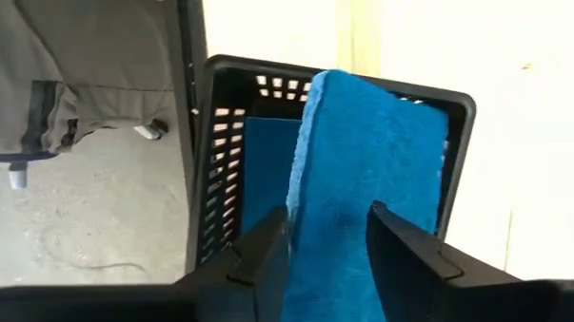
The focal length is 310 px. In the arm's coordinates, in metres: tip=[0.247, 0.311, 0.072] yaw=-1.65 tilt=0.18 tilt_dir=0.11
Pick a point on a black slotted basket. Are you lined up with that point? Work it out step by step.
Black slotted basket: pixel (214, 142)
Spot straight below the gripper: (332, 221)
Gap right in the image ≈ -0.050 m
Gap up in the image ≈ 0.024 m
Image right, in the arm's axes = (cos(yaw), sin(yaw)) = (cos(-1.65), sin(-1.65)) = (-0.079, -0.997)
Image up, in the arm's axes = (-sin(yaw), cos(yaw)) = (0.997, -0.079)
Move = gap right × image right + gap up × image up = -0.050 × (-0.079, -0.997) + 0.024 × (0.997, -0.079) = (0.028, 0.048) m
Goal = tip + move = (0.247, 0.311) + (0.028, 0.048) = (0.275, 0.359) m
Distance to move = √(0.028² + 0.048²) = 0.056 m
Lined up (within 0.02 m)? 0.056 ≥ 0.02, so no
